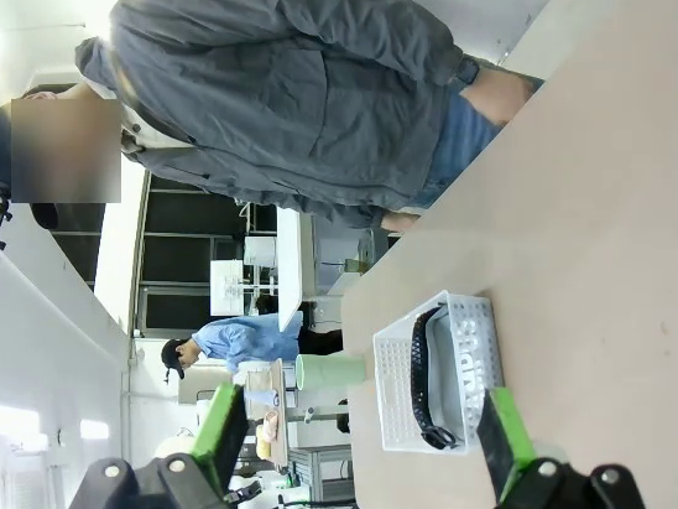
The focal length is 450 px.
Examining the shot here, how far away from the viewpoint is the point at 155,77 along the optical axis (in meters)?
0.595

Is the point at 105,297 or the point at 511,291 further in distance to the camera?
the point at 105,297

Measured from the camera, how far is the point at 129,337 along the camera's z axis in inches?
195.17

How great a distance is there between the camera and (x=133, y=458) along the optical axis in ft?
15.256

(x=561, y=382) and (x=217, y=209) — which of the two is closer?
(x=561, y=382)

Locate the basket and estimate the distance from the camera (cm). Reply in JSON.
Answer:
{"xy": [394, 379], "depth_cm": 78.9}

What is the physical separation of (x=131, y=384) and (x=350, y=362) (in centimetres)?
477.9

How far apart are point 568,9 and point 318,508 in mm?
2446

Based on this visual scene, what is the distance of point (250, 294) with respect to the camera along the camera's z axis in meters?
4.464

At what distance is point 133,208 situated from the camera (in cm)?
511.7

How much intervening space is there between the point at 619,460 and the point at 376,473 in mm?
691

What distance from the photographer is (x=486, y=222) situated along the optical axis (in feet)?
1.944

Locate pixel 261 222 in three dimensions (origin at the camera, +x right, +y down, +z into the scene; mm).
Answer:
(-863, -360, 4959)

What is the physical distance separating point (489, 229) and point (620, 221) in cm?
22.9

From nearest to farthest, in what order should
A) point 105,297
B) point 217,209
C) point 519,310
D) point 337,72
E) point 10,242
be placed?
point 519,310 < point 337,72 < point 10,242 < point 105,297 < point 217,209

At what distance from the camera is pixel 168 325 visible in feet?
17.052

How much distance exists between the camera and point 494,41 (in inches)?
71.03

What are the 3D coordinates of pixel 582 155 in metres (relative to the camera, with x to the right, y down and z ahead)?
(0.256, -0.104, 0.417)
